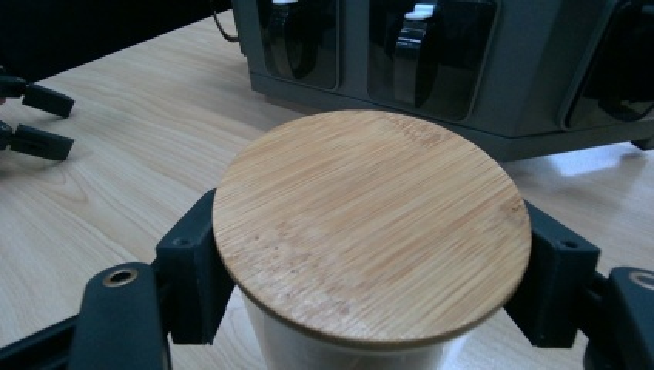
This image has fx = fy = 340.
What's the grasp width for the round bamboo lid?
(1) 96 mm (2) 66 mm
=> (2)
